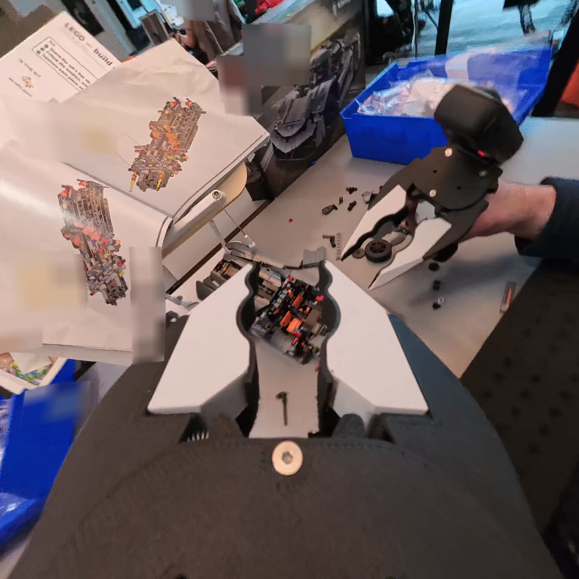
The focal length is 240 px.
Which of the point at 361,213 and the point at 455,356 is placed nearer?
the point at 455,356

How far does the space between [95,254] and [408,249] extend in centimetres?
35.2

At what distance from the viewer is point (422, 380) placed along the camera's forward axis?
6.9 cm

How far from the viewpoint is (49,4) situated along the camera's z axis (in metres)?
3.331

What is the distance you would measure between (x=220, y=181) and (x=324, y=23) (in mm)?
420

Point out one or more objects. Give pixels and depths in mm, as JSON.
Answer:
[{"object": "black wheel", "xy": [379, 249], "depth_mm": 408}, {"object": "open instruction booklet", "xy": [156, 141], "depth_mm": 334}, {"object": "car", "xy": [288, 316], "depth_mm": 370}]

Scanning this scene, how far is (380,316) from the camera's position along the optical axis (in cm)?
9.2

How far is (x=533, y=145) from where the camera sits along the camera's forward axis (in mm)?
436

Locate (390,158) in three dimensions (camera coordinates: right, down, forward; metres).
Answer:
(0.220, -0.284, 0.527)

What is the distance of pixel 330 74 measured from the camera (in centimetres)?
54.5

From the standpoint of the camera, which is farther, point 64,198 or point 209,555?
point 64,198

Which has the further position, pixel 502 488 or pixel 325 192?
pixel 325 192

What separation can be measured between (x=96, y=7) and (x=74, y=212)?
5.661m

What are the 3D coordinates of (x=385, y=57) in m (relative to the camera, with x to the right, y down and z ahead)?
(0.979, -2.366, 2.477)

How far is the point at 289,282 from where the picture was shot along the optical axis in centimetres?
38.4

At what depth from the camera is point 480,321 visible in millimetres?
313

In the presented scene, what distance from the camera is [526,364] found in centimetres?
25.9

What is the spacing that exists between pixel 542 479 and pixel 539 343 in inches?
5.15
